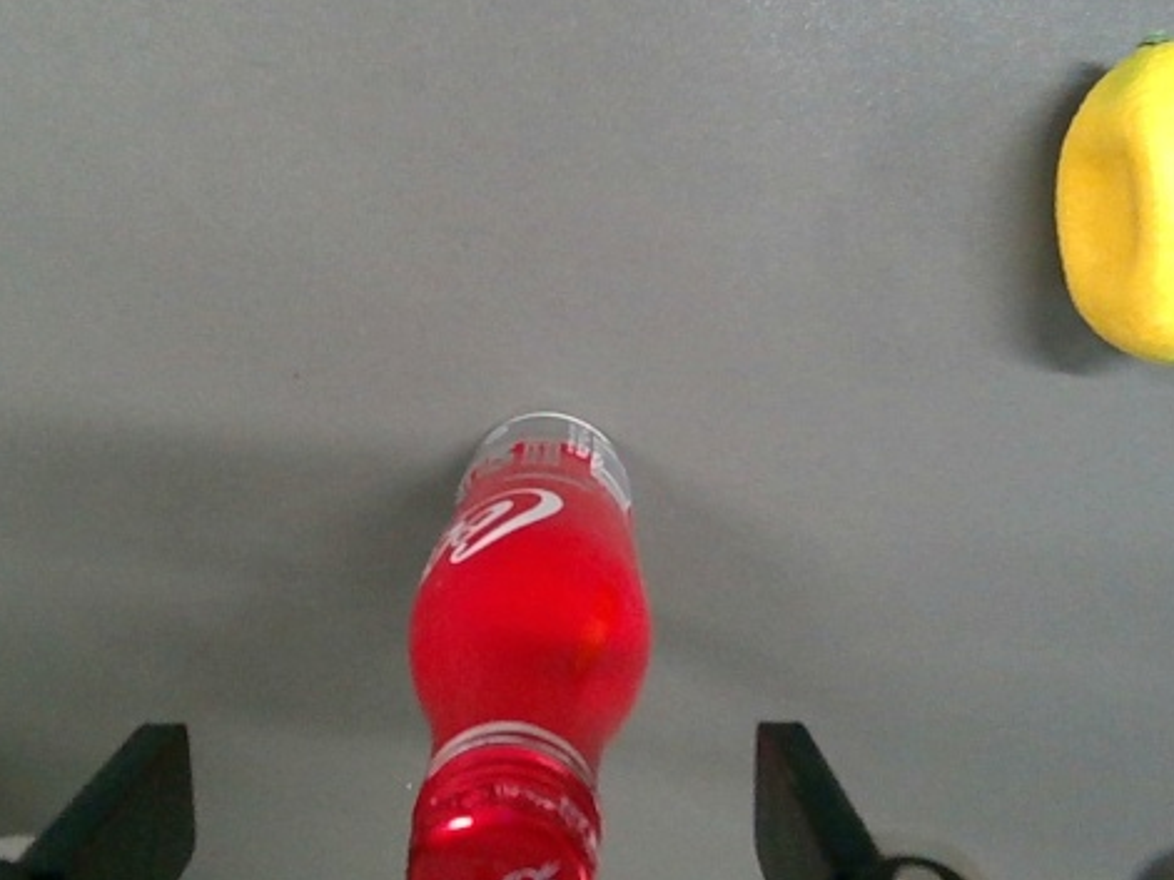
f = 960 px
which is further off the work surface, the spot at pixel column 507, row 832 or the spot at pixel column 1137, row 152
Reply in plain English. The one that's higher is the spot at pixel column 507, row 832.
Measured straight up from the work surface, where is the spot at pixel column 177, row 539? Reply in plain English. The spot at pixel column 177, row 539 is 0.0 inches above the work surface.
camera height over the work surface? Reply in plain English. The camera is 11.7 inches above the work surface.
